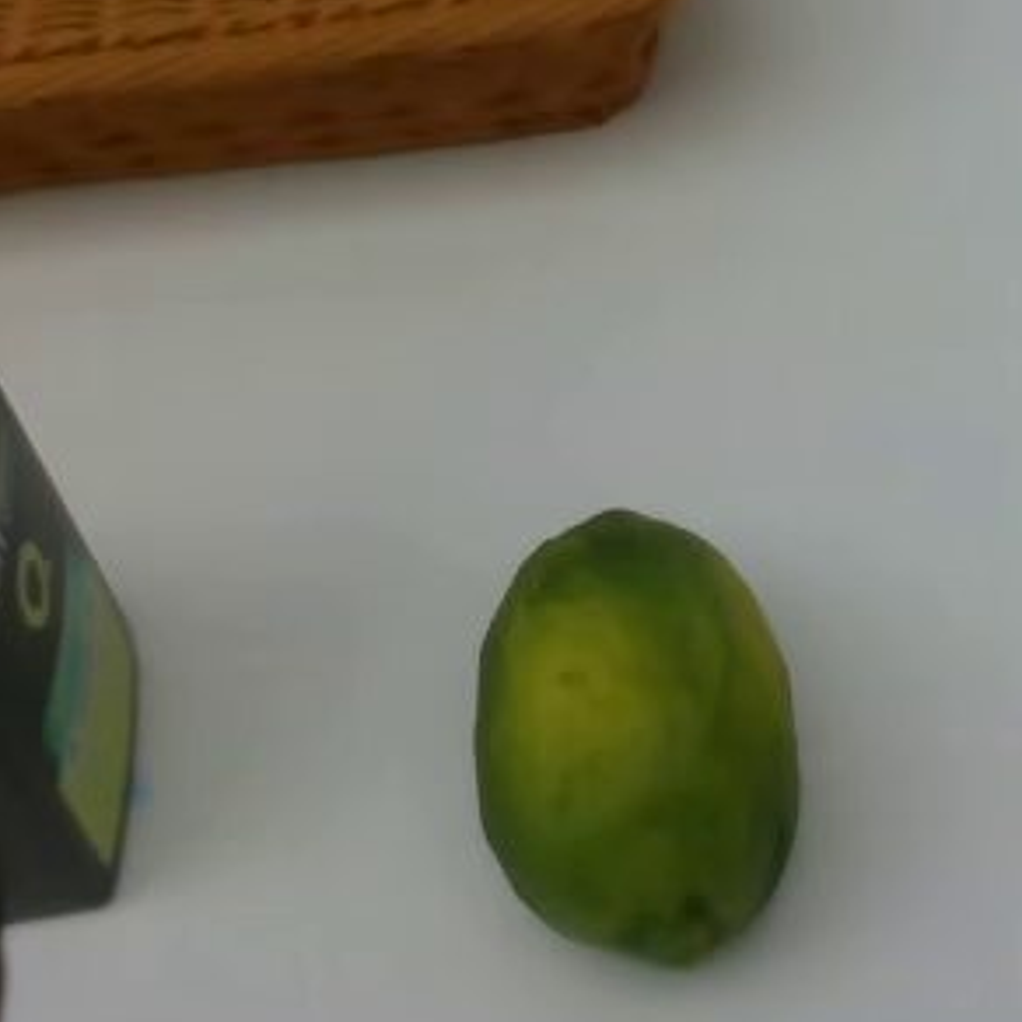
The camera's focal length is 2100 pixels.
Q: Measured side to side, is the lime larger than 2.8 cm? Yes or no?
A: Yes.
Q: Range to the lime in cm? Tell me briefly.
A: That's 35.6 cm.
